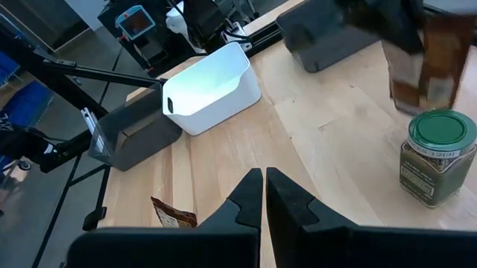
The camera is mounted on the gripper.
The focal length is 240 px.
Query: Figure out whether the green-lidded jar lies left or right of the hand. Use a full sentence.
Result: Relative to the gripper, the green-lidded jar is on the right.
Query: From this vantage point, how far off is the green-lidded jar? Use a full sentence.
Result: The depth at the green-lidded jar is 0.191m.
